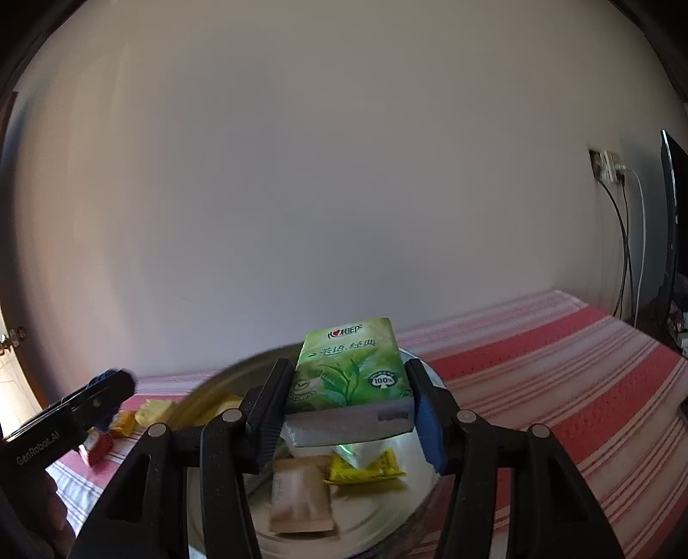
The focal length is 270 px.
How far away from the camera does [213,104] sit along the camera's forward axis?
0.300m

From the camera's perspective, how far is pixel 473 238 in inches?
15.36

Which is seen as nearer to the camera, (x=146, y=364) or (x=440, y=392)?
(x=440, y=392)

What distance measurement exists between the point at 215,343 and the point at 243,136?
356 millimetres

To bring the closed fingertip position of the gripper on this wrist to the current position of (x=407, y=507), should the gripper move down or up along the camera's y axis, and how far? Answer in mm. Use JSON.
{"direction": "down", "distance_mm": 125}

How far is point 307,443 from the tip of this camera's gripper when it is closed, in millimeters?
43

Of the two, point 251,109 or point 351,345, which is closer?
point 351,345

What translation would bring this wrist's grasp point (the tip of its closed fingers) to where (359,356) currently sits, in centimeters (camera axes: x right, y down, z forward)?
(0.7, -1.1, -1.6)

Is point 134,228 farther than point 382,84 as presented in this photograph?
Yes

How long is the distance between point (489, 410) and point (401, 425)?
0.207 meters

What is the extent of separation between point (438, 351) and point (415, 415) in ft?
0.989

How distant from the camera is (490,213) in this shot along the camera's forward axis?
14.78 inches

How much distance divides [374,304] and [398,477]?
0.919 feet

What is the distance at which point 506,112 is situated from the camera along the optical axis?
0.310m

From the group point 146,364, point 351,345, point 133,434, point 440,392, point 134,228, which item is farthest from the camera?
point 146,364

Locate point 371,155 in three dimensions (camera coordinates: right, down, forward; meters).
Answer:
(0.047, -0.208, 0.345)

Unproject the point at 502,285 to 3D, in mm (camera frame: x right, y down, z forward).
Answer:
(300, -23, 421)

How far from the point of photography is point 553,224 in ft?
1.249

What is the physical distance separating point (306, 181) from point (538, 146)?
0.435 metres

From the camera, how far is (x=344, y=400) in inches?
3.59

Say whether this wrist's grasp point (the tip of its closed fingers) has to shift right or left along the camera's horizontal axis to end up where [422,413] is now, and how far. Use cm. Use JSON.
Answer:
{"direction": "right", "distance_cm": 2.8}

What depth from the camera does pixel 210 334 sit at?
0.437 metres

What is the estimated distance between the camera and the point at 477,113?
31.5cm

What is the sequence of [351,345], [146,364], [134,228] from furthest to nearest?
[146,364] → [134,228] → [351,345]

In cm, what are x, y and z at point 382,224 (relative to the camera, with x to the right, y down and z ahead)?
(6.5, -11.0, 38.3)

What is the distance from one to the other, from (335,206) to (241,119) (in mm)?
205

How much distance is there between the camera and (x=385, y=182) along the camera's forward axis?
14.18 inches
